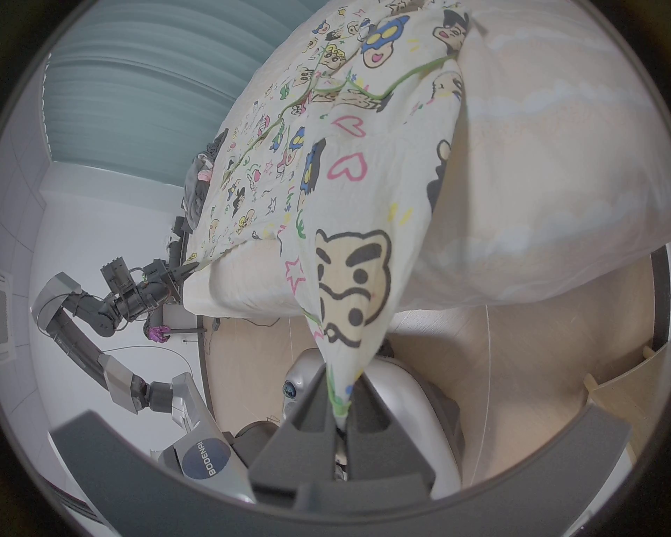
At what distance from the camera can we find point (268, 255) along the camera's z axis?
0.21m

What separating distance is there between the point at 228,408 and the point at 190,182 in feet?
7.19

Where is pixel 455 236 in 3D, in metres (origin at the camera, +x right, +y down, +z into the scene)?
(0.069, -0.018, 0.091)

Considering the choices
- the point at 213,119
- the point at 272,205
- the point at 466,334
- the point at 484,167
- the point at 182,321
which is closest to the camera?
the point at 484,167

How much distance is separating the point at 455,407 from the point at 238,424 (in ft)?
6.61

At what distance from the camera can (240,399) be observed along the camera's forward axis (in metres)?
1.28

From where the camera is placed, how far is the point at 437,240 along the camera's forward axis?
98mm

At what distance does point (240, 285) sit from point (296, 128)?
0.806ft

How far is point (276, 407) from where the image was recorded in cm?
91.2

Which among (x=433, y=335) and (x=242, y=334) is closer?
(x=433, y=335)

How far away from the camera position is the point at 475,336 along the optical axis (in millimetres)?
364

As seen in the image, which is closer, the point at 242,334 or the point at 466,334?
the point at 466,334

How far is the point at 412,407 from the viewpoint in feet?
0.85

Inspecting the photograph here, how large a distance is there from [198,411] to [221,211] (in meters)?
0.43

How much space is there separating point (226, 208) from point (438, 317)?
1.923 ft

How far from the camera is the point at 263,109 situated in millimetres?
300

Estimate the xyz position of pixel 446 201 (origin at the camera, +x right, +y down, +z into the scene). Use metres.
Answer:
(0.064, -0.038, 0.090)

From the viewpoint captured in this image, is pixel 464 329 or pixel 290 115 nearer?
pixel 290 115

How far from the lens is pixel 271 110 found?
0.899ft

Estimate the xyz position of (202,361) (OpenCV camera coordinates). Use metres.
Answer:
(-1.957, 1.365, 2.117)

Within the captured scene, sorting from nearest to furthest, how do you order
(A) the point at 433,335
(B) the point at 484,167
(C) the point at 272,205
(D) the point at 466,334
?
(B) the point at 484,167 < (C) the point at 272,205 < (D) the point at 466,334 < (A) the point at 433,335

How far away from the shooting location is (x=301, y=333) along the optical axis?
2.695 feet

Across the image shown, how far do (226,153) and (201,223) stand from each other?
0.30m
